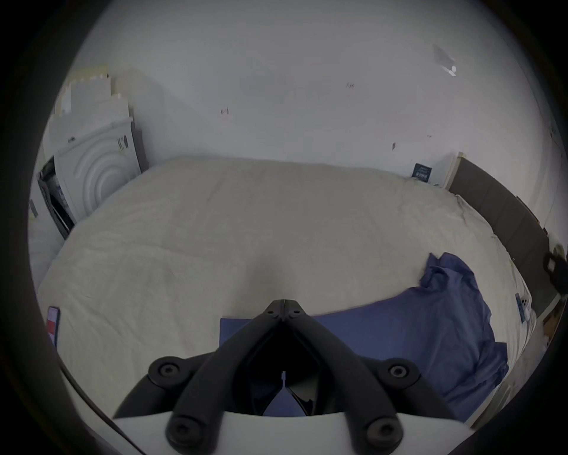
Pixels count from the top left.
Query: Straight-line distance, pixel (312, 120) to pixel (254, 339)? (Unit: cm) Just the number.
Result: 93.8
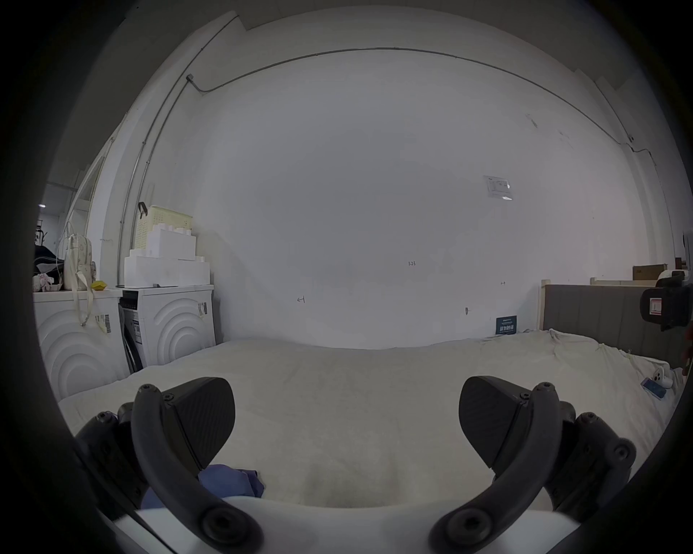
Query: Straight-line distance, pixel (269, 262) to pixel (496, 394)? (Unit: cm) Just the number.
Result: 130.0
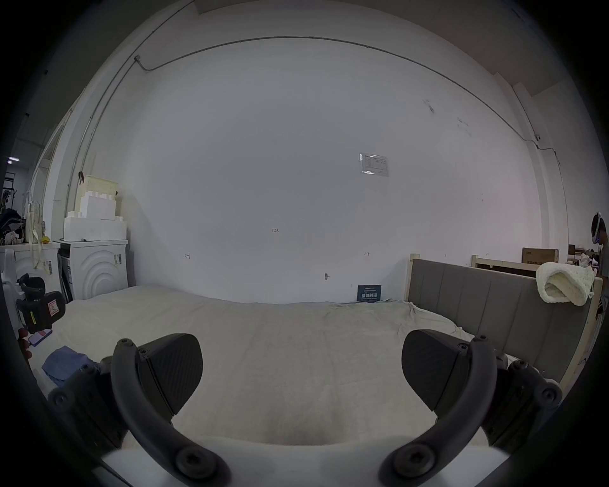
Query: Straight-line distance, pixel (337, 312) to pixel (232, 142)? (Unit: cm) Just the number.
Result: 133.5
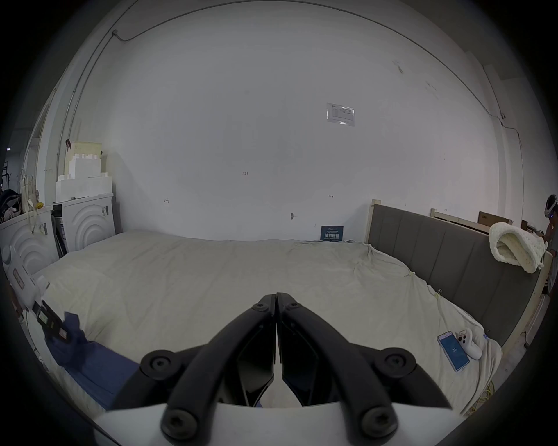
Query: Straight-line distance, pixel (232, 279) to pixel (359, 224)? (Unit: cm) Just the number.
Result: 102.4
